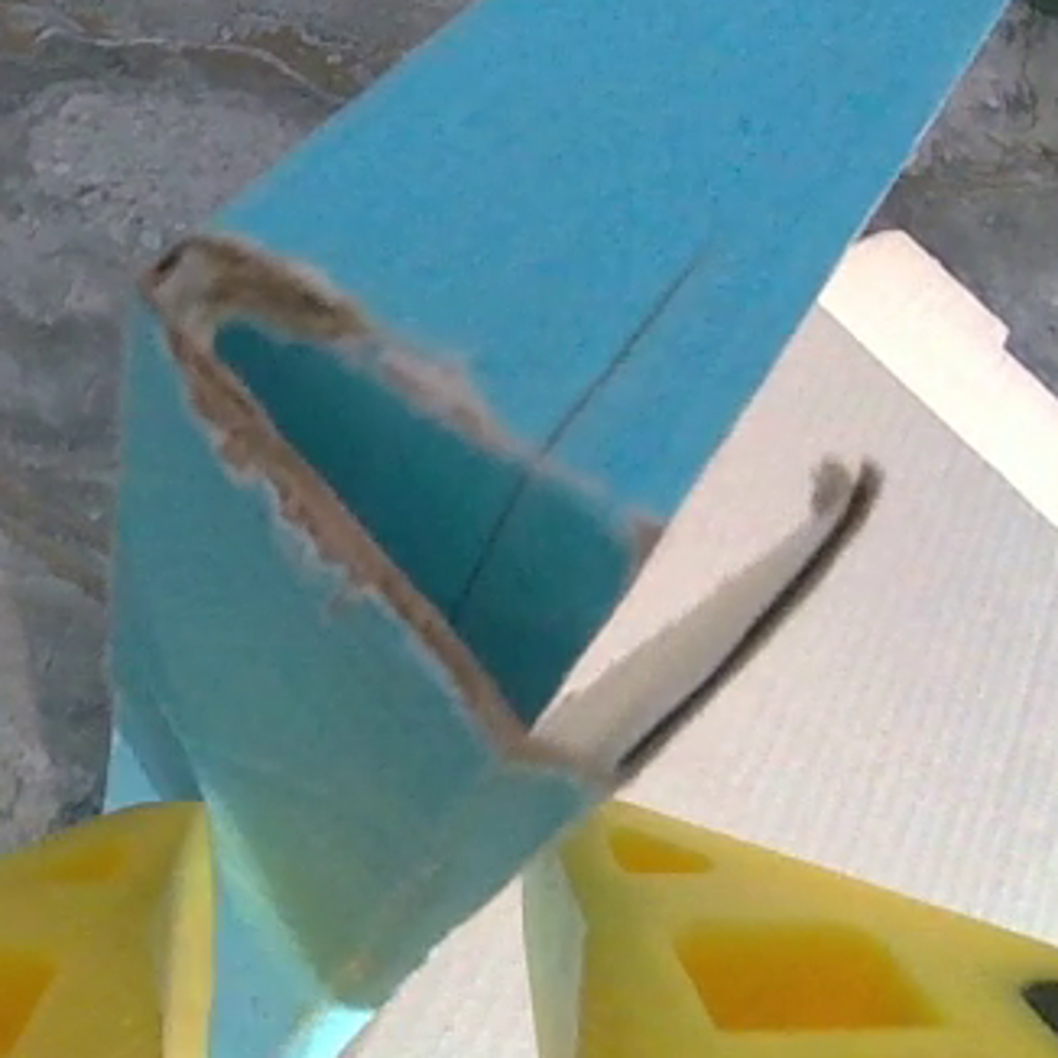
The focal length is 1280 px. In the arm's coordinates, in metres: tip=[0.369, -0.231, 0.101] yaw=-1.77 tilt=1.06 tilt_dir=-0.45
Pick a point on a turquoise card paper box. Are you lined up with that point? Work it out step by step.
Turquoise card paper box: at (433, 384)
Going straight down, the gripper lands at: (95, 996)
Gap right in the image ≈ -0.016 m, ignoring height (the point only appears right of the landing spot because of the viewpoint)
Gap up in the image ≈ 0.012 m
Image right, in the arm's axes = (cos(yaw), sin(yaw)) = (cos(-1.77), sin(-1.77)) = (-0.198, -0.980)
Image up, in the arm's axes = (-sin(yaw), cos(yaw)) = (0.980, -0.198)
Move = gap right × image right + gap up × image up = -0.016 × (-0.198, -0.980) + 0.012 × (0.980, -0.198) = (0.015, 0.013) m
Goal = tip + move = (0.369, -0.231) + (0.015, 0.013) = (0.384, -0.218) m
Length of the move = √(0.015² + 0.013²) = 0.01985 m
Lined up (within 0.02 m)? 0.01985 < 0.02, so yes
